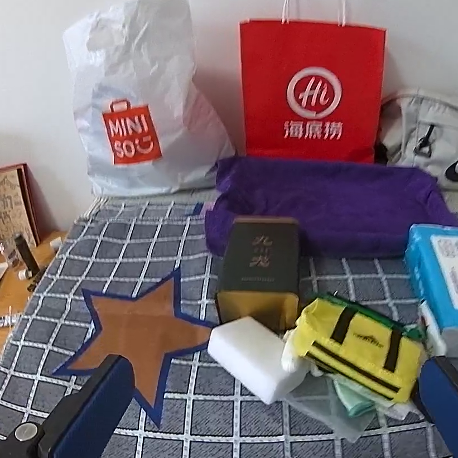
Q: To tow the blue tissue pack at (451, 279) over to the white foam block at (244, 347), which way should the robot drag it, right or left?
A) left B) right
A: A) left
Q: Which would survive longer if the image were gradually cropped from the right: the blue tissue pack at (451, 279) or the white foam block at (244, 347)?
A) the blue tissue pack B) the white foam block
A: B) the white foam block
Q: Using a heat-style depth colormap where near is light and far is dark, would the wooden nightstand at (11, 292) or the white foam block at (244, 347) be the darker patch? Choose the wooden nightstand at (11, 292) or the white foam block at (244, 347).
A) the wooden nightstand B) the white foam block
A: A) the wooden nightstand
